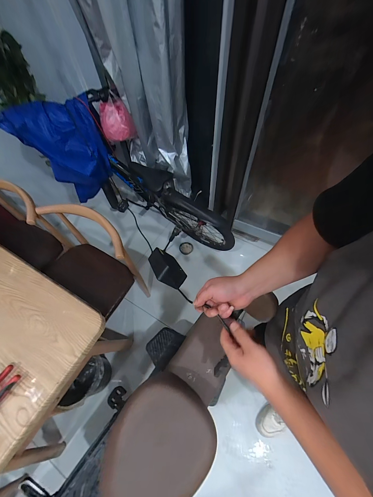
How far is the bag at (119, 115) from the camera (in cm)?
111.8
